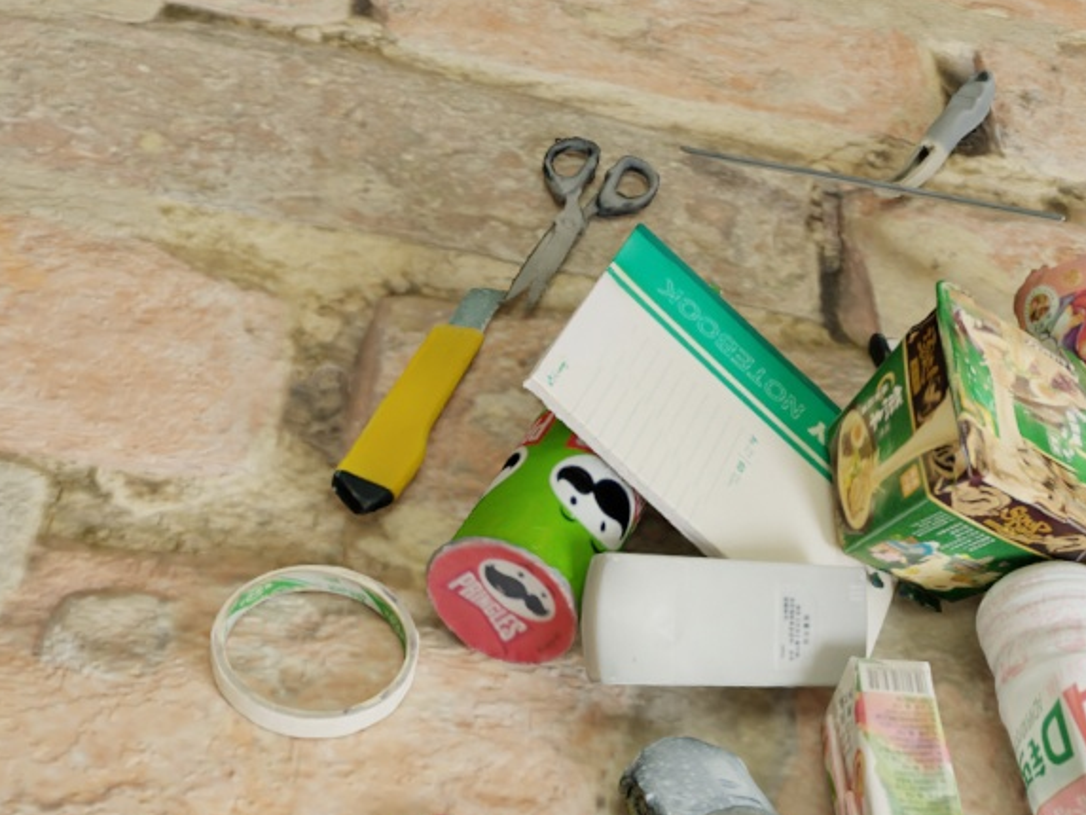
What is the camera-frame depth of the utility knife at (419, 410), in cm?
87.4
